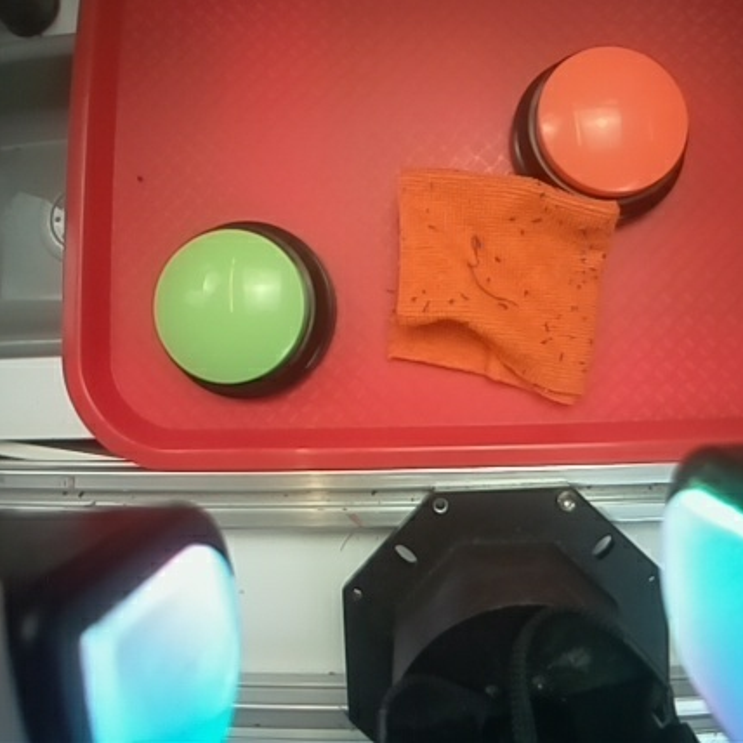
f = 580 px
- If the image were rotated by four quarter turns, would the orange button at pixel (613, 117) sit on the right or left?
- Right.
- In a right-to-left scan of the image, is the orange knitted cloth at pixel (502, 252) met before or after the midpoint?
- Before.
